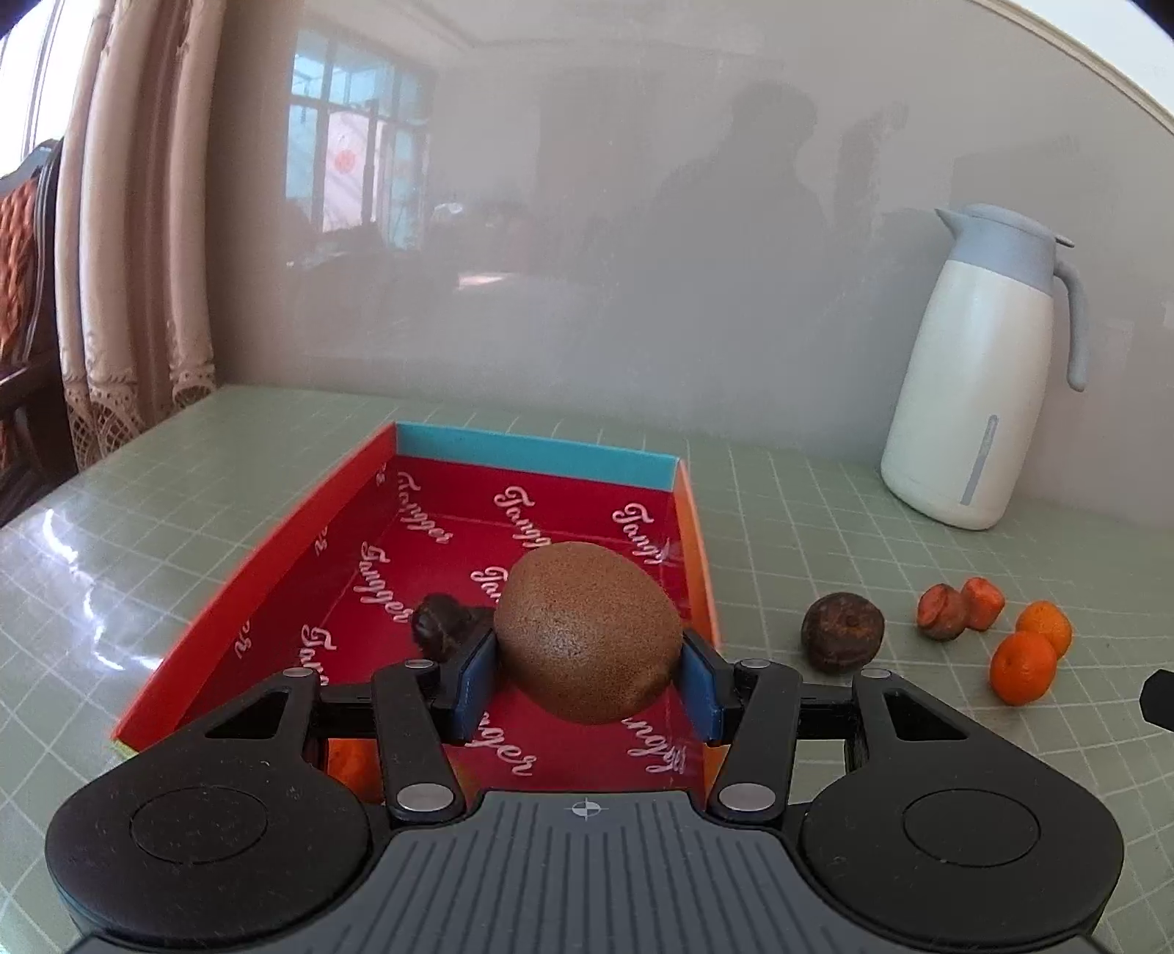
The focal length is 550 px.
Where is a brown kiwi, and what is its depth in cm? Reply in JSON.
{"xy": [588, 634], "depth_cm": 12.4}
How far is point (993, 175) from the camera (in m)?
0.347
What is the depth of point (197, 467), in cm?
34.5
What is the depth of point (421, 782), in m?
0.063
